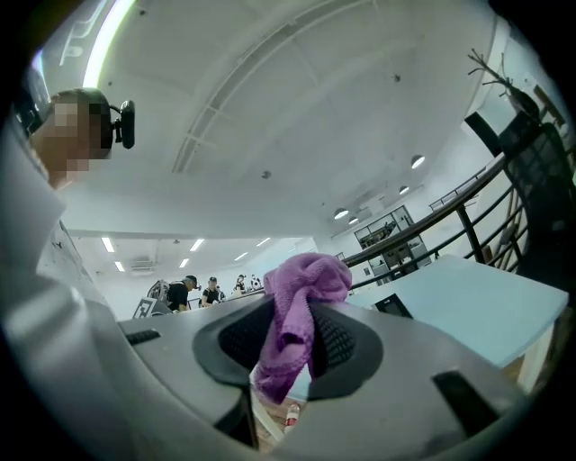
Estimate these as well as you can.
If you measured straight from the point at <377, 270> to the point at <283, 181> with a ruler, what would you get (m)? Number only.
6.26
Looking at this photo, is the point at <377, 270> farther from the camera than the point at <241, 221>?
Yes.
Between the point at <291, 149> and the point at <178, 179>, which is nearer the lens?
point at <178, 179>
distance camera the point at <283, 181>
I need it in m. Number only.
3.58
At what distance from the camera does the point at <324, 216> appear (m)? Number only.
5.86
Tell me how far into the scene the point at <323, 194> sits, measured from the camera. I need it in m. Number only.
4.63
